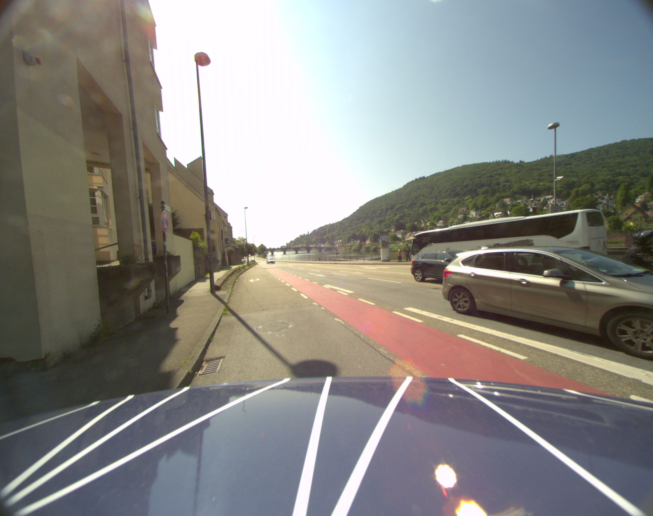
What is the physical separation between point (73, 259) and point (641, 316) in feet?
27.3

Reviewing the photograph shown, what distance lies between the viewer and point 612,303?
10.7 ft

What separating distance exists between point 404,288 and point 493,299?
5732mm

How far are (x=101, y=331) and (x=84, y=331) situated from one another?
271mm

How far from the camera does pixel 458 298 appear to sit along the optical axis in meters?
5.55

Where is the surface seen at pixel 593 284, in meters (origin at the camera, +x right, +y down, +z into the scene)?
(4.01, 0.40, 3.49)

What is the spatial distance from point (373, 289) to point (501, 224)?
40.2 ft

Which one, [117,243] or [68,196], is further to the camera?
[117,243]

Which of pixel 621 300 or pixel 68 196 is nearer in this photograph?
pixel 621 300

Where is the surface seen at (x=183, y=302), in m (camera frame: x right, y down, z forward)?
(-5.46, 1.73, 9.23)

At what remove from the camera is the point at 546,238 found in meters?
14.1

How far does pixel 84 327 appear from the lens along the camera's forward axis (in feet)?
13.6

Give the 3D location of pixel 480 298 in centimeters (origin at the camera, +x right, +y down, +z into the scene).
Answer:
(336, 89, 510)

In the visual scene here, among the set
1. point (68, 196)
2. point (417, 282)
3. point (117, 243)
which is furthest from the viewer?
point (417, 282)

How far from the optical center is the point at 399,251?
1206 inches

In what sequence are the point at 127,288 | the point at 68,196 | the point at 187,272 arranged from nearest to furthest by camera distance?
the point at 68,196
the point at 127,288
the point at 187,272

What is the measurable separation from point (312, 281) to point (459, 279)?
1029 centimetres

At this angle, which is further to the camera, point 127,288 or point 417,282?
point 417,282

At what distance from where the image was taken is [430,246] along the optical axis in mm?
21729

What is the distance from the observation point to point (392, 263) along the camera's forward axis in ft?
99.4

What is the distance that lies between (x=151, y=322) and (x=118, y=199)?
3265 millimetres

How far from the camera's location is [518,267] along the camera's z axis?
4.79m

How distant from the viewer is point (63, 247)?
3796 millimetres
